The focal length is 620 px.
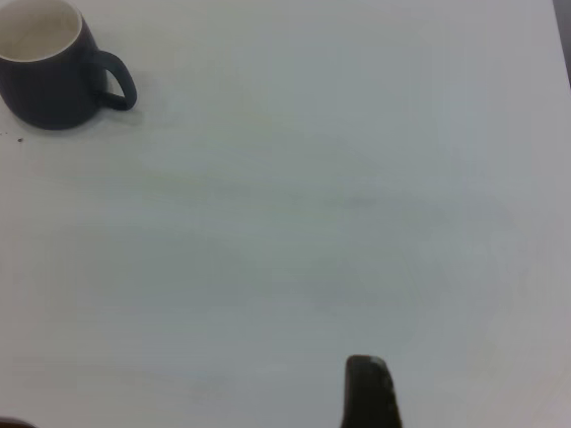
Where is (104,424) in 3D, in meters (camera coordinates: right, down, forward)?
(-0.131, 0.153, 0.443)

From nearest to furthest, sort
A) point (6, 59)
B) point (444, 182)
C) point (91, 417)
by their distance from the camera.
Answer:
point (91, 417), point (6, 59), point (444, 182)

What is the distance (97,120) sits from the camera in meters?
0.581

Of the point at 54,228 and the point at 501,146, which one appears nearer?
the point at 54,228

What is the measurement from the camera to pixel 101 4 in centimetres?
65.8

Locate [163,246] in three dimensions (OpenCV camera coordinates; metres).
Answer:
(-0.103, 0.028, 0.517)

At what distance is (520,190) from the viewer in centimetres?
56.3

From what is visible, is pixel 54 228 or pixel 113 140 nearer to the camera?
pixel 54 228

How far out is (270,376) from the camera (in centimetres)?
46.6

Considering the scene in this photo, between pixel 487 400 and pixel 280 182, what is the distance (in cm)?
24.6

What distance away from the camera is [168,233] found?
1.720 feet

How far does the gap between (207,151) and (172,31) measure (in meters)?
0.156

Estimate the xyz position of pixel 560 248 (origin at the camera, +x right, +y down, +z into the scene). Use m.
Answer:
(0.233, 0.030, 0.535)

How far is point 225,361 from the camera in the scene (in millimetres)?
471

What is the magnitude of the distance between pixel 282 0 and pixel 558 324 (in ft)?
1.388

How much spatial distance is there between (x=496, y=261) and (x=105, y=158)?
1.159 feet

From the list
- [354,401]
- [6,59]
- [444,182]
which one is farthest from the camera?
[444,182]

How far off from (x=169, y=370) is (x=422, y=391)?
0.191 meters

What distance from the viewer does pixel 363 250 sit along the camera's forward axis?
52.5cm

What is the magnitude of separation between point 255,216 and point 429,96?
218 mm

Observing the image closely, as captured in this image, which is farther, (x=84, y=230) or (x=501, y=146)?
(x=501, y=146)

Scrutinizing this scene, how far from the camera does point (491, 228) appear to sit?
542mm

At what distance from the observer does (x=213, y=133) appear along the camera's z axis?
580 mm
